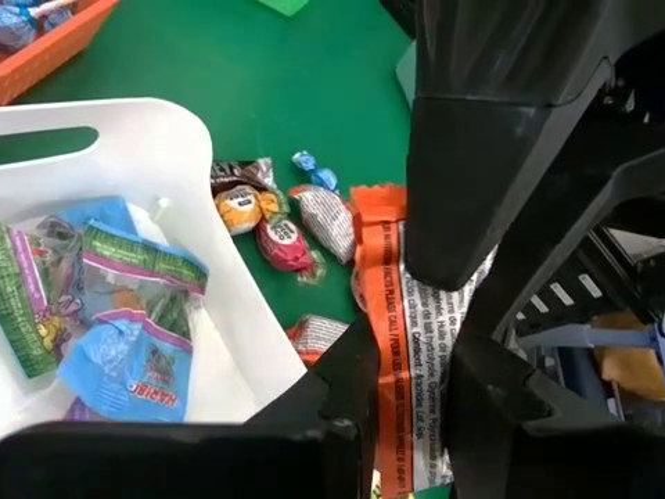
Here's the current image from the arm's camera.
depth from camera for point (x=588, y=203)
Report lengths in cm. Approximately 10.9cm.
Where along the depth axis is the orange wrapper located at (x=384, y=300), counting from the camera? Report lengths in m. Maybe 0.086m.
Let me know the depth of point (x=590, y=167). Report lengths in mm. Its depth is about 114mm.
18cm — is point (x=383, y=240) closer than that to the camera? Yes
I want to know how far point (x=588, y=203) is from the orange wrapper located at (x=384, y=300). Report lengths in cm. Somewhere around 6.2cm.
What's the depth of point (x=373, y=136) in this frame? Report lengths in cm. About 42.6cm from the camera.
